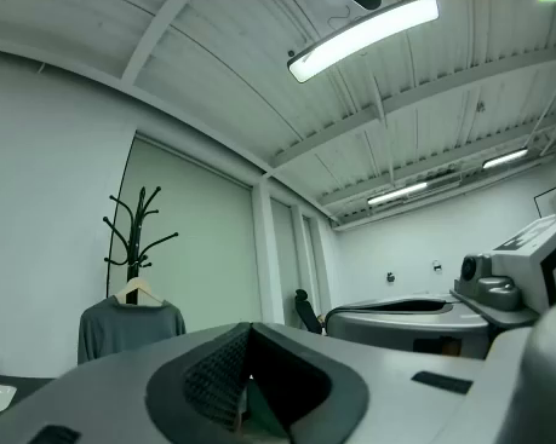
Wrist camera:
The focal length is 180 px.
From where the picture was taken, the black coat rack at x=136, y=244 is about 70 centimeters away.
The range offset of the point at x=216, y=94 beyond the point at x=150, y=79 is 38 centimeters.
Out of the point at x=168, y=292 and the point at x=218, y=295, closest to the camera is the point at x=168, y=292.
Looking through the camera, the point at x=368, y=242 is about 464 centimeters away.
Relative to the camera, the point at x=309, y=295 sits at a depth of 285 centimeters.
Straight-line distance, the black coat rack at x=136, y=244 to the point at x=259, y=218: 174 centimeters.
